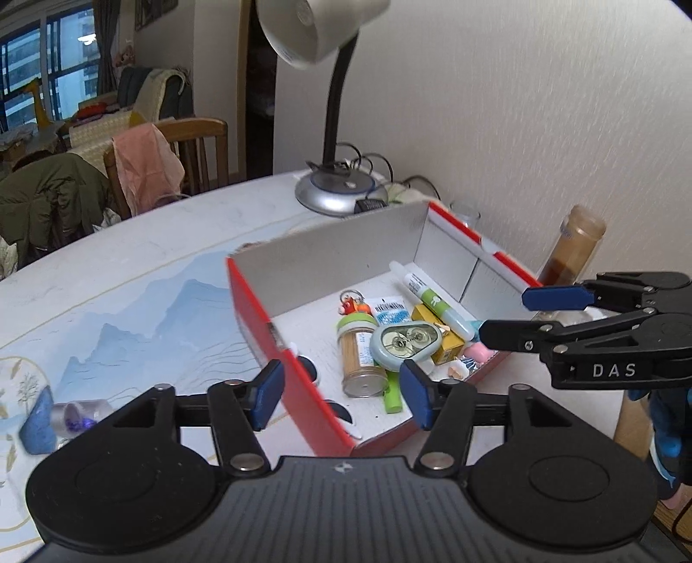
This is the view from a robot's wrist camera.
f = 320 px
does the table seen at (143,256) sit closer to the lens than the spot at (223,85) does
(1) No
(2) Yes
2
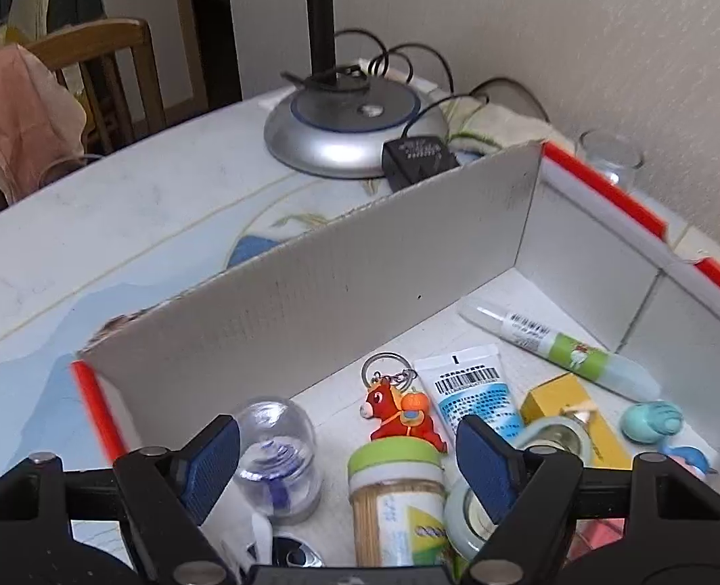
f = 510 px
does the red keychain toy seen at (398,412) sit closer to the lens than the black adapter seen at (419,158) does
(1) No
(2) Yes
2
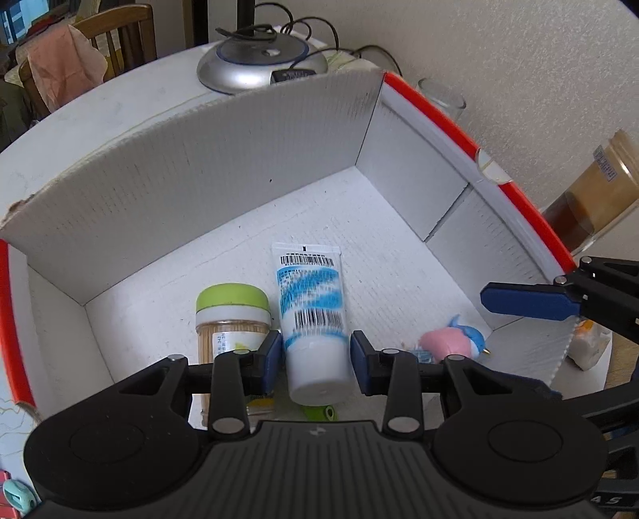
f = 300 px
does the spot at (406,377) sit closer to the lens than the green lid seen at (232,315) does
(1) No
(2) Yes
2
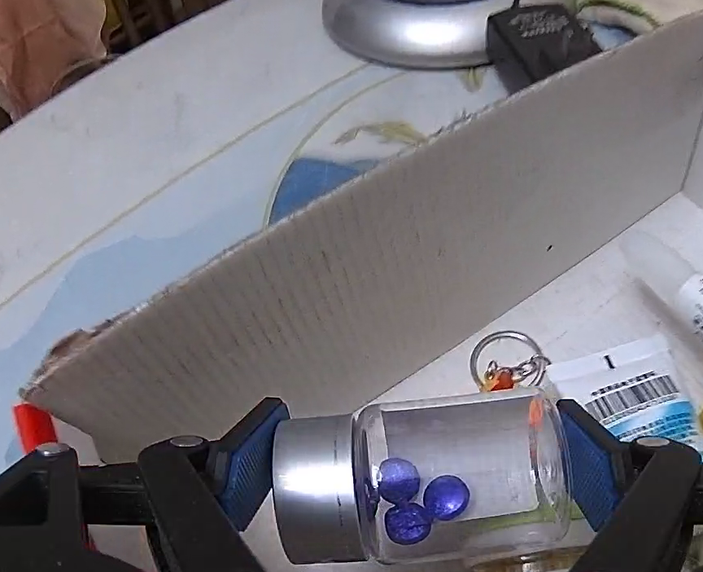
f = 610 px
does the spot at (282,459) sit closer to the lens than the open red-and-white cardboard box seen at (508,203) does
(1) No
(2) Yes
2
